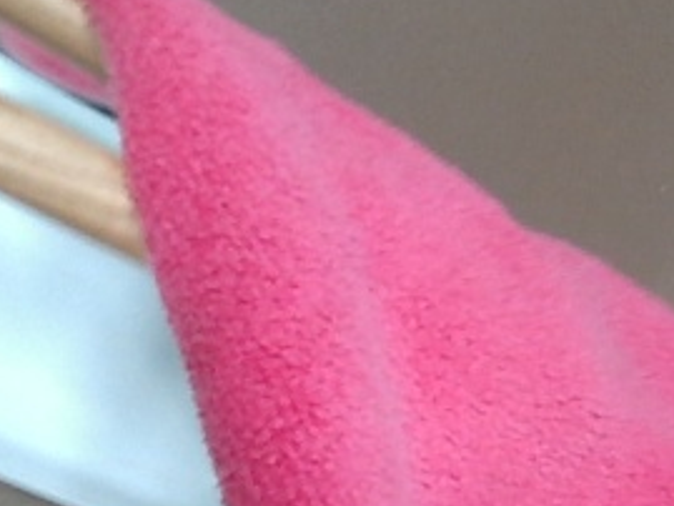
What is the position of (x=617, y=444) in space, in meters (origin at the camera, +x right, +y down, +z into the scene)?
(0.048, 0.033, 0.161)

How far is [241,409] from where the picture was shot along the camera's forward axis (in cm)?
13.7

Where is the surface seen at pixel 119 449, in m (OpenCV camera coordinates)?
(-0.059, 0.055, 0.277)

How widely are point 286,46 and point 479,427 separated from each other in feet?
0.682

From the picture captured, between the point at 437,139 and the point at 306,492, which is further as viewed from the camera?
the point at 437,139

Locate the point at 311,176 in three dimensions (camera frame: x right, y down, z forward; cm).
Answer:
(-0.3, -1.1, 15.5)

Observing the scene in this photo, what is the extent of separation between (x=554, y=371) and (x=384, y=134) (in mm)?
52

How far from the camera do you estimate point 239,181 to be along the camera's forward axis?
0.491ft

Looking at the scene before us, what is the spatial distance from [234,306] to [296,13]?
0.216 metres

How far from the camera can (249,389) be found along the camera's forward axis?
13.8 cm

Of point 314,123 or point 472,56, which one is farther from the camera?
point 472,56

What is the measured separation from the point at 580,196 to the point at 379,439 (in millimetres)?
242

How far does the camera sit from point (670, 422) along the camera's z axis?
6.70 inches

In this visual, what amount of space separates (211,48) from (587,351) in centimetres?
8.0

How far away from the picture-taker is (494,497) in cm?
15.1

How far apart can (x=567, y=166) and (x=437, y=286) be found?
0.216 meters

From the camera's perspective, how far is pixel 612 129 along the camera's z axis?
1.231 ft

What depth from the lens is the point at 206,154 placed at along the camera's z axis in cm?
15.2

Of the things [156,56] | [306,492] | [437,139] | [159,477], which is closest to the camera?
[306,492]

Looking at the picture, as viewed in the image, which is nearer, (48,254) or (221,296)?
(221,296)

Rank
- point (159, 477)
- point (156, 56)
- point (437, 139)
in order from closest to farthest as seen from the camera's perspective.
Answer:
point (156, 56), point (159, 477), point (437, 139)

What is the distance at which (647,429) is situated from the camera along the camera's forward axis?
0.543 ft

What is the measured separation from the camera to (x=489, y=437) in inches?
6.09
